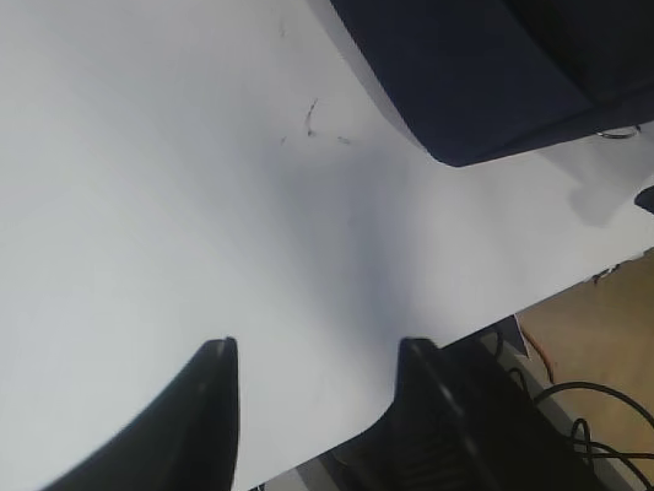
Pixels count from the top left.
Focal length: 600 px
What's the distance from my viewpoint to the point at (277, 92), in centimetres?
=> 33.0
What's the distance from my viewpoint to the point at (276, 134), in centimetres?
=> 33.2
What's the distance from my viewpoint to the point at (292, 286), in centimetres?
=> 34.3
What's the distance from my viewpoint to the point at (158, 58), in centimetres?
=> 31.4
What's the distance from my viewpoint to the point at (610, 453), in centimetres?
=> 67.2
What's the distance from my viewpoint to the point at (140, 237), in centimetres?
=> 32.2
